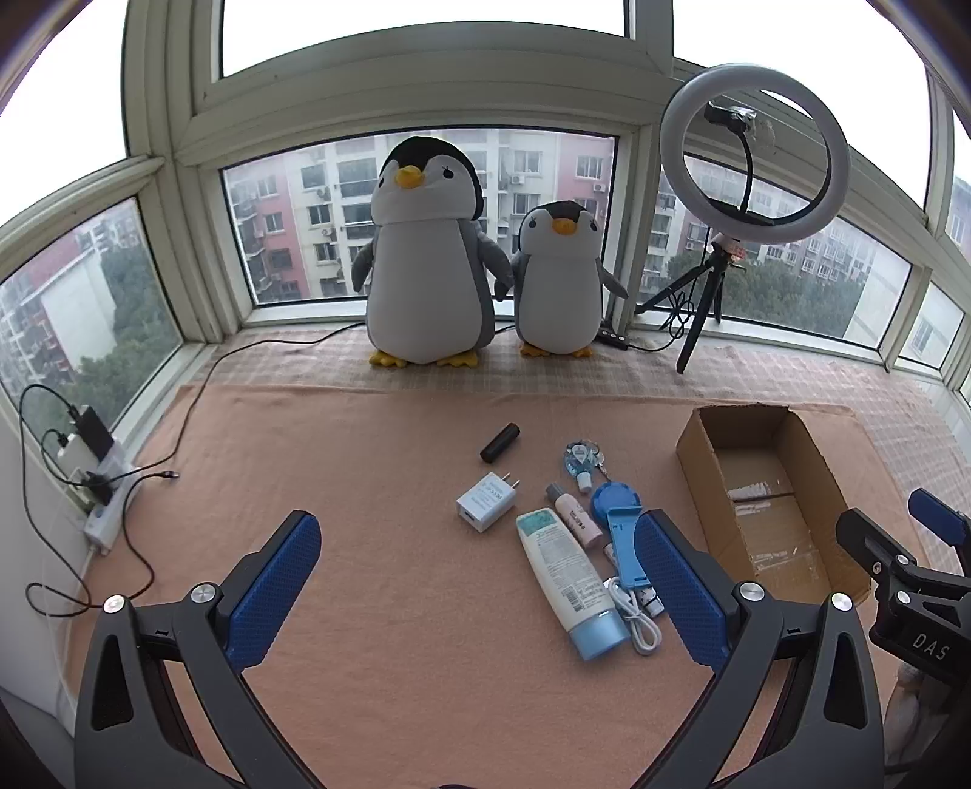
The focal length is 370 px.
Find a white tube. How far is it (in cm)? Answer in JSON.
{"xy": [570, 576], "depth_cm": 26.2}
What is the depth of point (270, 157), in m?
0.422
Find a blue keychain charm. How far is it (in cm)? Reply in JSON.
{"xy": [580, 458], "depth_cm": 36.1}
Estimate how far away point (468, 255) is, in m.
0.431
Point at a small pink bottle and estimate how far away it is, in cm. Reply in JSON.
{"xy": [573, 516], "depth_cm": 31.4}
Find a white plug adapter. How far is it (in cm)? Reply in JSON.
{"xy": [486, 501], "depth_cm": 32.1}
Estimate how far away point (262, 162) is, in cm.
42.7
